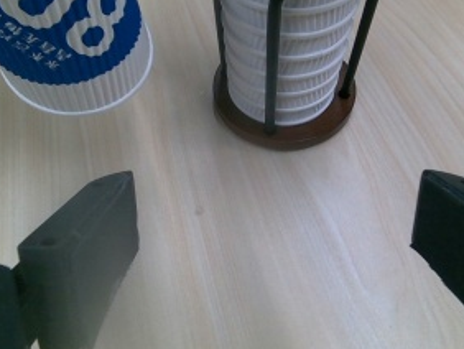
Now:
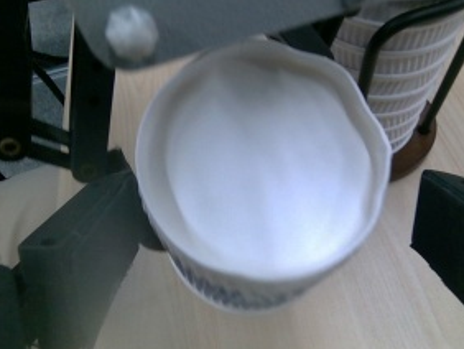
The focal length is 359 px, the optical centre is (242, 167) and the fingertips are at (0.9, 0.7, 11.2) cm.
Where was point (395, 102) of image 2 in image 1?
[308, 63]
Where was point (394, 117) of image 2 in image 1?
[309, 79]
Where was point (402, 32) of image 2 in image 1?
out of view
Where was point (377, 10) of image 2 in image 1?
out of view
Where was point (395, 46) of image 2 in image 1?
[298, 3]
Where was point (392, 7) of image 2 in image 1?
out of view
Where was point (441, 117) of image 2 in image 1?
[359, 79]
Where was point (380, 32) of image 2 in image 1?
out of view
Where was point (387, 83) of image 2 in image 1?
[296, 42]
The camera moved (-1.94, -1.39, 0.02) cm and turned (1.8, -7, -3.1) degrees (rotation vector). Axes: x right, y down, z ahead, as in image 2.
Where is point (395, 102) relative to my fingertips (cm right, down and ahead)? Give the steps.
Match in image 1: (308, 63)
Lens distortion: small
Without the rotation = (308, 63) rotated by (-1.8, 7, 3.1) degrees = (359, 77)
Shift in x = 359 - 395 = -36 px
Pixels from centre = 359 - 242 = 117 px
Depth = (focal length · move right - pixels from centre · move ahead) / shift = (359 · (-1.94) - 117 · 0.02) / (-36) = (-696.46 - 2.34) / (-36) = -698.8 / (-36) = 19.4 cm
Right of the camera = (x - centre x) · depth / focal length = (395 - 242) · 19.4 / 359 = 8.3 cm
Down from the camera = (y - centre y) · depth / focal length = (102 - 167) · 19.4 / 359 = -3.5 cm
From the fingertips = (right, down, depth) - fingertips = (8.3, -3.5, 19.4) - (0.9, 0.7, 11.2) = (7.4, -4.2, 8.2) cm
Between the fingers? no
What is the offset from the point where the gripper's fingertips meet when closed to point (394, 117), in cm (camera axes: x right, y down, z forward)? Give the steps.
Match in image 1: (309, 79)
Lens distortion: small
Without the rotation = (309, 79) rotated by (-1.8, 7, 3.1) degrees = (360, 93)
Shift in x = 360 - 394 = -34 px
Pixels from centre = 360 - 242 = 118 px
Depth = (focal length · move right - pixels from centre · move ahead) / shift = (359 · (-1.94) - 118 · 0.02) / (-34) = (-696.46 - 2.36) / (-34) = -698.82 / (-34) = 20.6 cm
Right of the camera = (x - centre x) · depth / focal length = (394 - 242) · 20.6 / 359 = 8.7 cm
Down from the camera = (y - centre y) · depth / focal length = (117 - 167) · 20.6 / 359 = -2.9 cm
From the fingertips = (right, down, depth) - fingertips = (8.7, -2.9, 20.6) - (0.9, 0.7, 11.2) = (7.8, -3.6, 9.4) cm
Between the fingers? no
